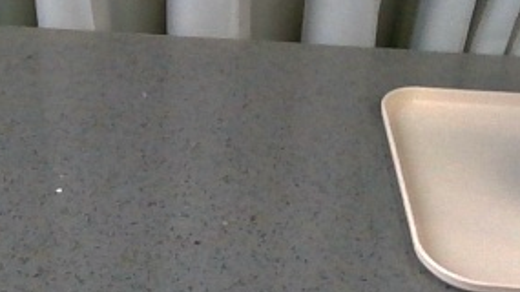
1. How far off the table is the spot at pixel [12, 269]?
~0.0 inches
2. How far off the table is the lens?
~12.2 inches
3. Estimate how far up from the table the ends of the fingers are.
~9.4 inches
